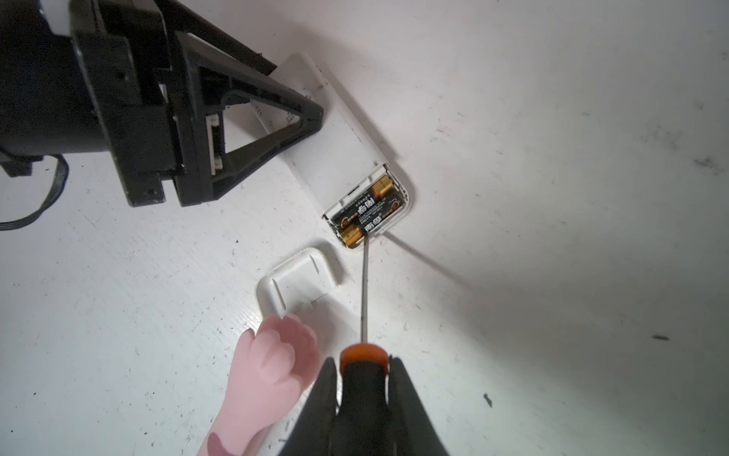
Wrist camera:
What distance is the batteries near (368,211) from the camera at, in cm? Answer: 15.4 centimetres
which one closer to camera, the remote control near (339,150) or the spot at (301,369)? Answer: the spot at (301,369)
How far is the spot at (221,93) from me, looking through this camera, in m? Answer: 0.108 metres
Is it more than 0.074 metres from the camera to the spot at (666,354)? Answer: yes
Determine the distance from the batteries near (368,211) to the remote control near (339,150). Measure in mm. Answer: 41 millimetres
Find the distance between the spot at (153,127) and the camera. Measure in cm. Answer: 10.2 centimetres
